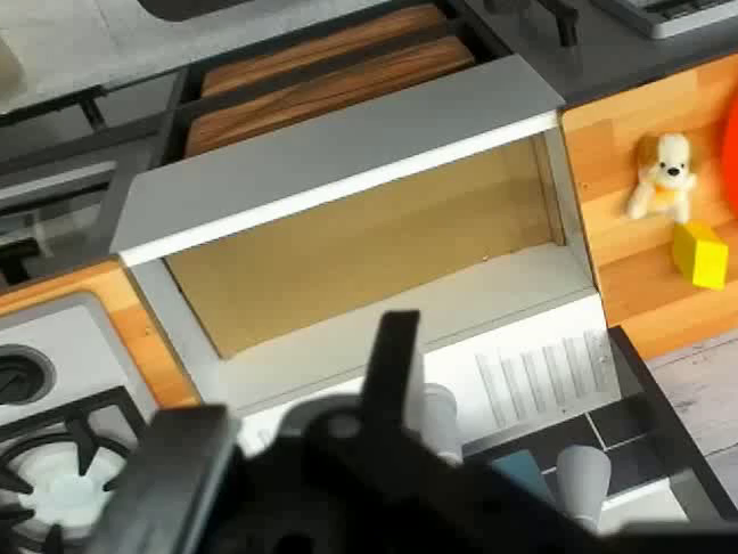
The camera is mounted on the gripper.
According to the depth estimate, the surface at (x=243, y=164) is 691 mm from the camera.
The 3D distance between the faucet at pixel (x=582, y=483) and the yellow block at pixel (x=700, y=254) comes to 199 mm.
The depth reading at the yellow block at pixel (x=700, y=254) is 609 mm.
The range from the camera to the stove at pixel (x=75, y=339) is 616 mm.
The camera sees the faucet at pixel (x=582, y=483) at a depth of 553 mm.
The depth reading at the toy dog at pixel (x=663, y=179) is 583 mm.
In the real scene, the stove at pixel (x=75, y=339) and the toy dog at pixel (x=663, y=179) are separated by 427 mm, point to point.
